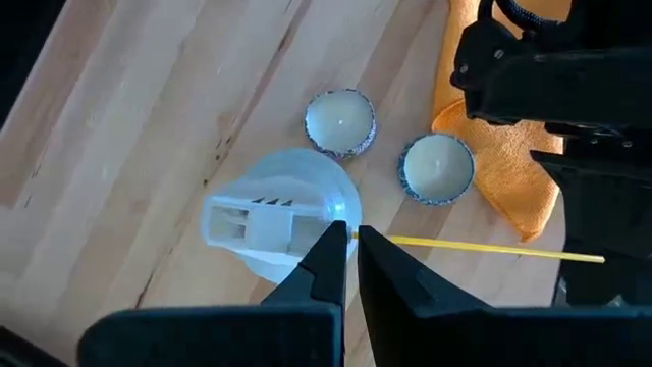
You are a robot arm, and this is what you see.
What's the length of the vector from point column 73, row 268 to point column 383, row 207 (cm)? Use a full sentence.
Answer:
In the real scene, point column 73, row 268 and point column 383, row 207 are separated by 32.1 cm, point to point.
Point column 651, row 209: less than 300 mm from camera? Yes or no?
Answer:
yes
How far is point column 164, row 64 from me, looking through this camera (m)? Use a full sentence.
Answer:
Point column 164, row 64 appears at a camera distance of 0.335 m.
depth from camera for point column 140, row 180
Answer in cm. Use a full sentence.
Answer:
The camera is separated from point column 140, row 180 by 33.3 cm.
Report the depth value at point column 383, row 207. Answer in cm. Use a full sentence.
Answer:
Point column 383, row 207 has a depth from the camera of 31.0 cm.
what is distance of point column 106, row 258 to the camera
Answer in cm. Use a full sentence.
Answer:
Looking through the camera, point column 106, row 258 is about 33.4 cm away.
